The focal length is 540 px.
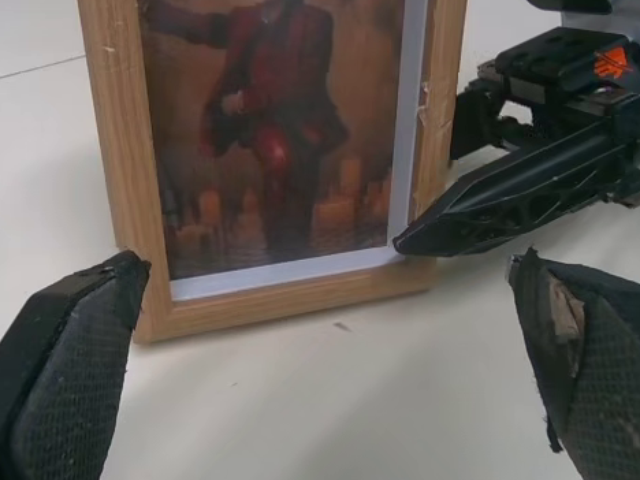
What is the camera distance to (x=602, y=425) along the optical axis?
77 mm

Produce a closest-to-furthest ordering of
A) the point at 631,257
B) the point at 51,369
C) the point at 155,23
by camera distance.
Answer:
the point at 51,369 < the point at 155,23 < the point at 631,257

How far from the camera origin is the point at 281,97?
170mm

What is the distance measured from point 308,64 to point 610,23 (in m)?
0.117

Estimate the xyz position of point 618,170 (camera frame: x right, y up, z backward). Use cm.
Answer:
(9.9, 2.3, -18.4)

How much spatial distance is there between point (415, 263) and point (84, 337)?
15.1 centimetres

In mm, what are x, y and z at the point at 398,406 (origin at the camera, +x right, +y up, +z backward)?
(26, -56, -183)

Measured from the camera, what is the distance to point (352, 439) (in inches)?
6.83

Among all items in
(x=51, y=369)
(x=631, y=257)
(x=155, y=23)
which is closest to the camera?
(x=51, y=369)

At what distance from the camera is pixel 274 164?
17.9 cm

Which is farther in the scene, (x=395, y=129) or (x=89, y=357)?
(x=395, y=129)

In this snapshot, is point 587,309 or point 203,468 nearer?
point 587,309

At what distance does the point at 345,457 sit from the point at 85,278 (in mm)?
116

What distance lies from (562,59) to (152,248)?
0.522ft

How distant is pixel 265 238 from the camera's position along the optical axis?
19.0 cm

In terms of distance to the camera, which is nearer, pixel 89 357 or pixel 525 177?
pixel 89 357

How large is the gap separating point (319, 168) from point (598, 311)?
0.388ft

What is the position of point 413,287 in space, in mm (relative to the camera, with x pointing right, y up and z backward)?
(36, -18, -212)

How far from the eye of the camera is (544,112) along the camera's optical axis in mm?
205

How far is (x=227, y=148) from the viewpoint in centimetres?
17.1

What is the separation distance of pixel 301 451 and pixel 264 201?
0.267 feet

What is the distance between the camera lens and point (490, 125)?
0.231m

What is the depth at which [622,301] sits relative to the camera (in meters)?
0.077
